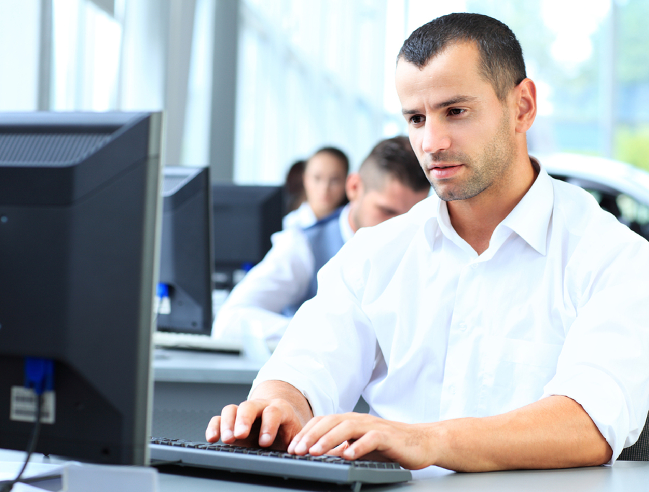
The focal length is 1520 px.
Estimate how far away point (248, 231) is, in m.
3.201
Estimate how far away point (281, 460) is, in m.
1.737
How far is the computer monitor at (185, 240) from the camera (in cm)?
244.6
